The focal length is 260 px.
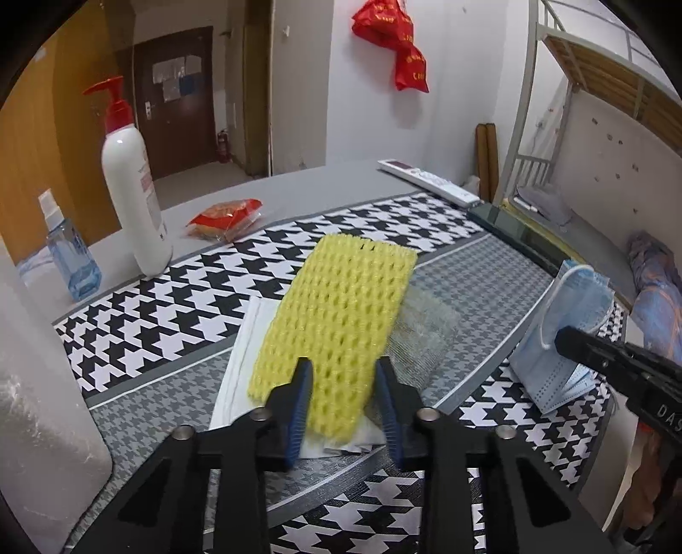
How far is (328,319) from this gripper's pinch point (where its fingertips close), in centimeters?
2.5

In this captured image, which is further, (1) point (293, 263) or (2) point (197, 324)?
(1) point (293, 263)

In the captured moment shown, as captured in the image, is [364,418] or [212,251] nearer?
[364,418]

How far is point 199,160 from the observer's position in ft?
9.227

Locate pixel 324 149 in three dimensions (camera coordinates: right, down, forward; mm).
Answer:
(-92, -736, 1166)

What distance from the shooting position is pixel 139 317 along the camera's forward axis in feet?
0.578

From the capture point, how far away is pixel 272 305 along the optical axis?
192 mm

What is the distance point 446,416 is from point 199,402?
0.455 feet

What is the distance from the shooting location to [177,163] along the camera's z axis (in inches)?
104.21

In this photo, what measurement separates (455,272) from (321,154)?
1224 millimetres

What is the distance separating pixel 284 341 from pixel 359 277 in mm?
54

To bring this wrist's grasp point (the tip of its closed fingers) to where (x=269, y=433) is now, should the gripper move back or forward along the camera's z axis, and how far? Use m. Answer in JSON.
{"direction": "back", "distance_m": 0.059}

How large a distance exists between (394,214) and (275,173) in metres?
1.842

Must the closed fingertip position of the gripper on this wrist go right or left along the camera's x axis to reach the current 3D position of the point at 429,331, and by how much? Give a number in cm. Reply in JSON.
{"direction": "right", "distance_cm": 4.9}

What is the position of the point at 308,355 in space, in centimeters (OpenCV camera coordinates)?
(-1.7, 2.9, 12.8)

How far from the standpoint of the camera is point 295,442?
0.073m

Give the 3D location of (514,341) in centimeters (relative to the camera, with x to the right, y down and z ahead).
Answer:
(14.0, 3.7, 18.0)

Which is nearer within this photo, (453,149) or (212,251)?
(212,251)

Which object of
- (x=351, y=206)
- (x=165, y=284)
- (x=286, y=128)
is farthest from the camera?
(x=286, y=128)

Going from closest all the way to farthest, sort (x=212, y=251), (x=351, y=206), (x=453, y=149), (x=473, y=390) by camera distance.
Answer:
(x=473, y=390), (x=212, y=251), (x=351, y=206), (x=453, y=149)

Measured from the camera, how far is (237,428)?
7.0cm

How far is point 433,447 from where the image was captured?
0.205 feet

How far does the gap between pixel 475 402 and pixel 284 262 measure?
0.192m

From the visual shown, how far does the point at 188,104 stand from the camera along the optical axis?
2.203 meters

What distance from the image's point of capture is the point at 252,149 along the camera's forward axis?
224.9 cm

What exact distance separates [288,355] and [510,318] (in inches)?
7.41

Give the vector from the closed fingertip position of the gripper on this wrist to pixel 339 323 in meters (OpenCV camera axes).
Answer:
(-0.002, -0.021, 0.003)
